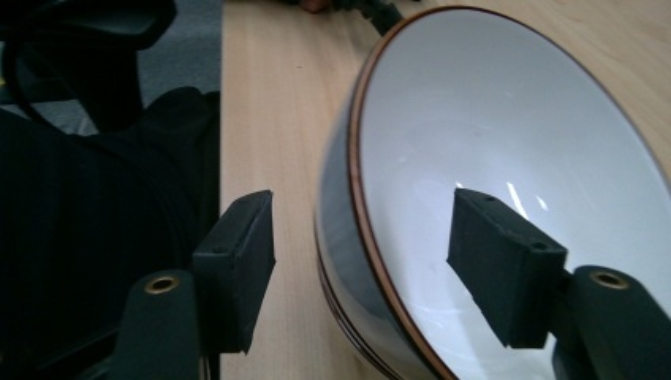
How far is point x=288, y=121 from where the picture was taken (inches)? 10.3 in or so.
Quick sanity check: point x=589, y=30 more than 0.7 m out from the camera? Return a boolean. false
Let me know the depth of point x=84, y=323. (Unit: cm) The camera is 19.1 cm from point x=84, y=323.
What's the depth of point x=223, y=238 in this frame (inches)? Somewhere near 2.9 in.
